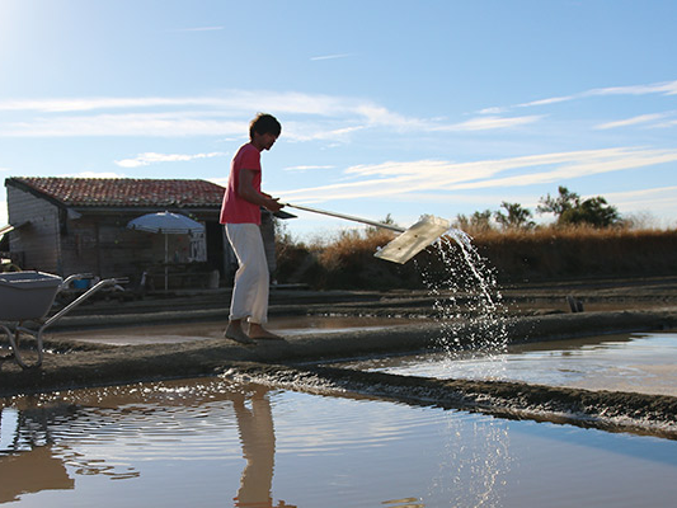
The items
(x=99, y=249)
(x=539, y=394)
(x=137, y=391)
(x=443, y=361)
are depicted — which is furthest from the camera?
(x=99, y=249)

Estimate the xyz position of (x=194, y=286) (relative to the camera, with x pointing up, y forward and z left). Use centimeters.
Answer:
(-81, 2335, 357)

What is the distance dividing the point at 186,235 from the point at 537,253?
10233mm

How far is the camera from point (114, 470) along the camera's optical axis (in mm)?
3138

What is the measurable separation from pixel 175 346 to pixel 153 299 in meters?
11.9

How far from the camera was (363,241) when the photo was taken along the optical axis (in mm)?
24936

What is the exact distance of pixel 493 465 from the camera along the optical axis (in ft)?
10.2

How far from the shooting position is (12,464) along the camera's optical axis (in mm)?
3273

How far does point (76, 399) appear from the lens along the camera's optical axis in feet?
16.0

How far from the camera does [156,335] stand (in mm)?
9528

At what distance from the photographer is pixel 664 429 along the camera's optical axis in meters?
3.68

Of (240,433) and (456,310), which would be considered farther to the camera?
(456,310)

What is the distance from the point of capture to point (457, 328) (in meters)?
8.02

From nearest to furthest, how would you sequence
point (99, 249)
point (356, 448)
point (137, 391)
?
1. point (356, 448)
2. point (137, 391)
3. point (99, 249)

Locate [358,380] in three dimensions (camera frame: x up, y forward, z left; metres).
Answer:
(-0.65, 4.90, -0.10)

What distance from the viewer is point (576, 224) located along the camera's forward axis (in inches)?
1380

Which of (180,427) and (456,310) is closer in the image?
(180,427)

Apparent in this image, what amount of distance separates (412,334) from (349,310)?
5.09m

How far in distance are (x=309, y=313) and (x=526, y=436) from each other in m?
9.23

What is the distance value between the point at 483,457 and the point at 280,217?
23.0 meters

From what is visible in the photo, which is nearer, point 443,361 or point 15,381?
point 15,381

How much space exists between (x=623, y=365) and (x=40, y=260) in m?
19.8

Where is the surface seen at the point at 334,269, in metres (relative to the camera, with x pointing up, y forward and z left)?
(-0.40, 24.12, 0.10)
